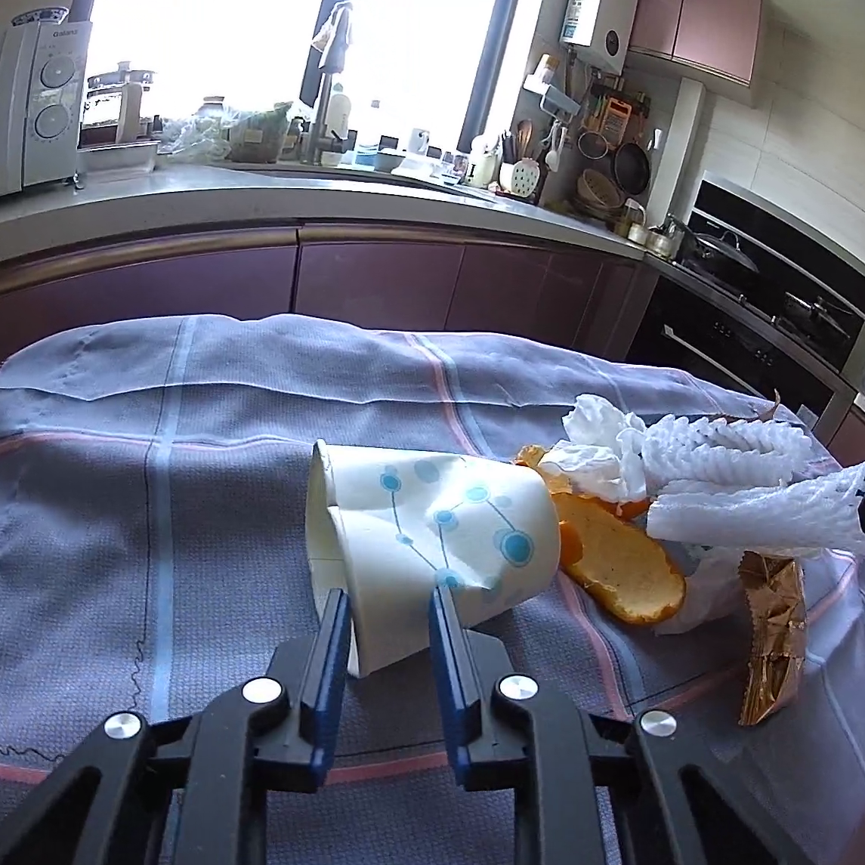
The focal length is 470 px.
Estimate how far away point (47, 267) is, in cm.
32.5
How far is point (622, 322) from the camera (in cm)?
145.4
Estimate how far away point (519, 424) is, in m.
0.289
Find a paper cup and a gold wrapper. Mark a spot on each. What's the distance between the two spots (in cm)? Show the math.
Paper cup: pixel (396, 524), depth ≈ 13.7 cm
Gold wrapper: pixel (770, 582), depth ≈ 15.2 cm
Difference in the image plane ≈ 17.1 cm
Depth difference = 15.2 - 13.7 = 1.5 cm
Straight-line distance = √(difference in the image plane² + depth difference²) = √(17.1² + 1.5²) = 17.2 cm
